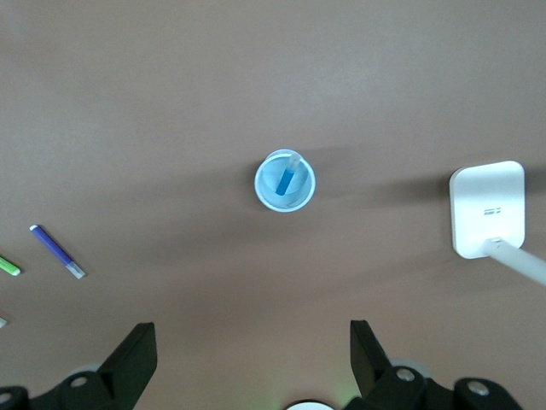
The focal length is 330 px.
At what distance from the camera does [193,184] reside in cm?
60.0

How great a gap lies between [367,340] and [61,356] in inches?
31.68

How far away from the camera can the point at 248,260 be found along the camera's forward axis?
63.2 centimetres

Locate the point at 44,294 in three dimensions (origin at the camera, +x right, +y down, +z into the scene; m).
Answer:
(-0.469, 0.179, 0.666)

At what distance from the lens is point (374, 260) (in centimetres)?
62.2

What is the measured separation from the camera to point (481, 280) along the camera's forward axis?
62.4 cm

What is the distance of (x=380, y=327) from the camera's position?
0.656 meters

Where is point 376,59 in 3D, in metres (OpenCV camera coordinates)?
(0.166, -0.240, 0.537)

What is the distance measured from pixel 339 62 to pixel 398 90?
109 mm

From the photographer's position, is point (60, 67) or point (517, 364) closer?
point (60, 67)

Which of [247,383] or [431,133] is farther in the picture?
[247,383]

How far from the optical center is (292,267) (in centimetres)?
63.2

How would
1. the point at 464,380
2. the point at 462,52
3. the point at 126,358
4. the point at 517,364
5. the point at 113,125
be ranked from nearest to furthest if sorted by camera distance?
the point at 464,380 < the point at 126,358 < the point at 462,52 < the point at 113,125 < the point at 517,364

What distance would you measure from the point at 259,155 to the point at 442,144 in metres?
0.316

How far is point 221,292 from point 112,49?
47.4 centimetres

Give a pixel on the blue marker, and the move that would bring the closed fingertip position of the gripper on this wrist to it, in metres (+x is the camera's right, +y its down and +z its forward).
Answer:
(285, 177), offset (0.029, -0.109, 0.399)

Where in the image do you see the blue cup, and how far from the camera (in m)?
(300,196), 0.539 m

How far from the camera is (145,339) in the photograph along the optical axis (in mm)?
137

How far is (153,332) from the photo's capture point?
0.153 m
